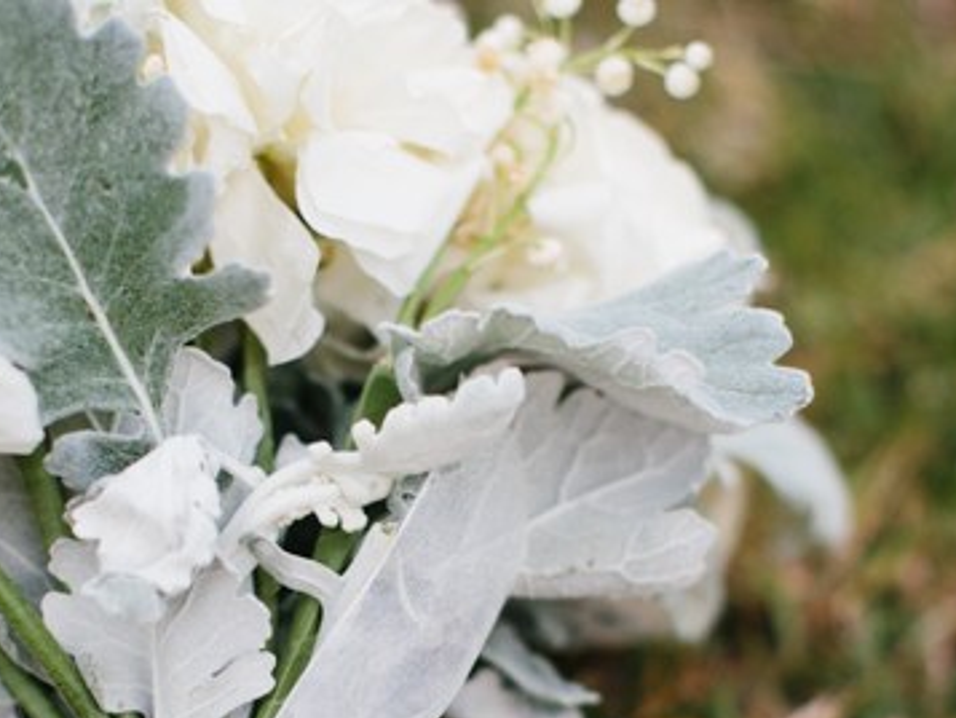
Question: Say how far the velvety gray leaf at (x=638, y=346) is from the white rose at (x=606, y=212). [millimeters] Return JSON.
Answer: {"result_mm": 59}

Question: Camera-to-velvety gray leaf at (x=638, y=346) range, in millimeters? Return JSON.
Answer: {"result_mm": 482}

